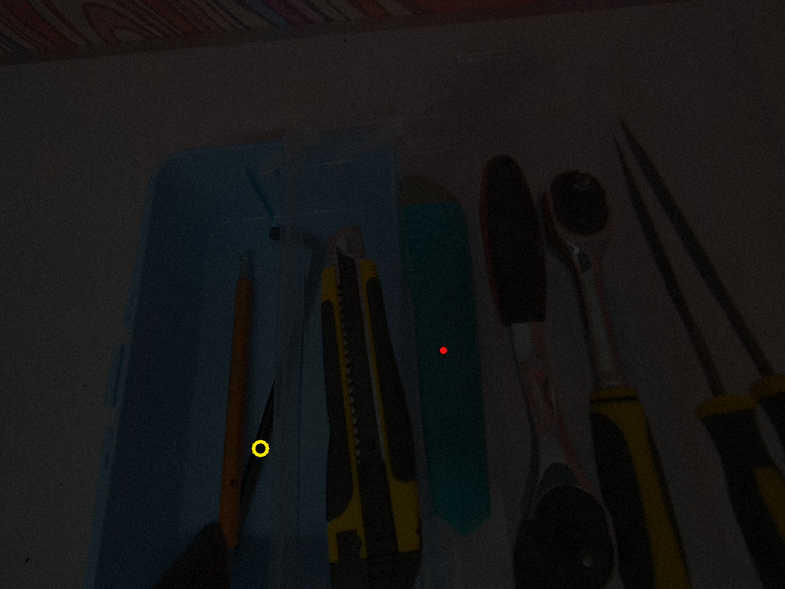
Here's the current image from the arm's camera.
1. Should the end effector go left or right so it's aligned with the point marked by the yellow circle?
left
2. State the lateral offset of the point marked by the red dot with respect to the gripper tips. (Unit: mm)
38 mm right
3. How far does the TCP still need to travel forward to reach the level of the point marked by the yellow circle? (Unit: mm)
approx. 142 mm
